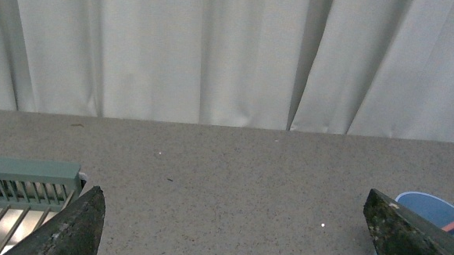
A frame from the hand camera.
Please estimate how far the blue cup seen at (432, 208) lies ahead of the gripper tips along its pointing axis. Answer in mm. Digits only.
207
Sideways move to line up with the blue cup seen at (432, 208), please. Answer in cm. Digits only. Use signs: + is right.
27.1
